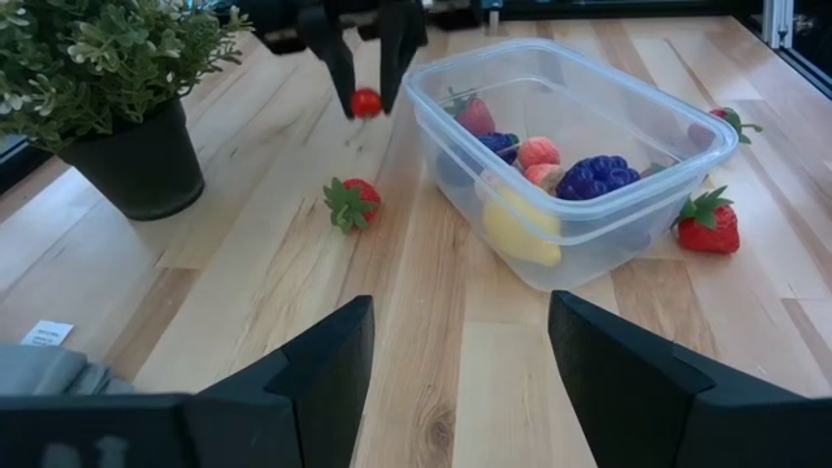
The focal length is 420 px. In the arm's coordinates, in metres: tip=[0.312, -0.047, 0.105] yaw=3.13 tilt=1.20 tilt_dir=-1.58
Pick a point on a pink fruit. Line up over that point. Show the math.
Pink fruit: pixel (538, 151)
Spot straight below the gripper: below the image
Error right in the image ≈ 0.076 m
Error up in the image ≈ 0.203 m
Image right, in the arm's axes = (cos(yaw), sin(yaw)) = (cos(3.13), sin(3.13)) = (-1.000, 0.012)
Image up, in the arm's axes = (-sin(yaw), cos(yaw)) = (-0.012, -1.000)
Move = error right × image right + error up × image up = 0.076 × (-1.000, 0.012) + 0.203 × (-0.012, -1.000) = (-0.078, -0.202) m
Goal = tip + move = (0.312, -0.047) + (-0.078, -0.202) = (0.234, -0.249) m
Length of the move = √((-0.078)² + (-0.202)²) = 0.217 m
Lined up before moving (within 0.02 m)? 0.217 ≥ 0.02, so no
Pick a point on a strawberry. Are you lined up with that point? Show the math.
Strawberry: pixel (354, 200)
Spot straight below the gripper: below the image
Error right in the image ≈ -0.056 m
Error up in the image ≈ 0.161 m
Image right, in the arm's axes = (cos(yaw), sin(yaw)) = (cos(3.13), sin(3.13)) = (-1.000, 0.012)
Image up, in the arm's axes = (-sin(yaw), cos(yaw)) = (-0.012, -1.000)
Move = error right × image right + error up × image up = -0.056 × (-1.000, 0.012) + 0.161 × (-0.012, -1.000) = (0.054, -0.162) m
Goal = tip + move = (0.312, -0.047) + (0.054, -0.162) = (0.366, -0.209) m
Length of the move = √(0.054² + (-0.162)²) = 0.171 m
Lined up (within 0.02 m)? 0.171 ≥ 0.02, so no
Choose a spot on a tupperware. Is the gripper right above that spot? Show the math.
Tupperware: pixel (555, 96)
Spot straight below the gripper: below the image
Error right in the image ≈ 0.089 m
Error up in the image ≈ 0.232 m
Image right, in the arm's axes = (cos(yaw), sin(yaw)) = (cos(3.13), sin(3.13)) = (-1.000, 0.012)
Image up, in the arm's axes = (-sin(yaw), cos(yaw)) = (-0.012, -1.000)
Move = error right × image right + error up × image up = 0.089 × (-1.000, 0.012) + 0.232 × (-0.012, -1.000) = (-0.092, -0.231) m
Goal = tip + move = (0.312, -0.047) + (-0.092, -0.231) = (0.220, -0.278) m
Length of the move = √((-0.092)² + (-0.231)²) = 0.249 m
Lined up (within 0.02 m)? 0.249 ≥ 0.02, so no
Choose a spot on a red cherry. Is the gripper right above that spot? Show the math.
Red cherry: pixel (365, 104)
Spot straight below the gripper: below the image
Error right in the image ≈ -0.051 m
Error up in the image ≈ 0.235 m
Image right, in the arm's axes = (cos(yaw), sin(yaw)) = (cos(3.13), sin(3.13)) = (-1.000, 0.012)
Image up, in the arm's axes = (-sin(yaw), cos(yaw)) = (-0.012, -1.000)
Move = error right × image right + error up × image up = -0.051 × (-1.000, 0.012) + 0.235 × (-0.012, -1.000) = (0.048, -0.236) m
Goal = tip + move = (0.312, -0.047) + (0.048, -0.236) = (0.360, -0.283) m
Length of the move = √(0.048² + (-0.236)²) = 0.241 m
Lined up (within 0.02 m)? 0.241 ≥ 0.02, so no
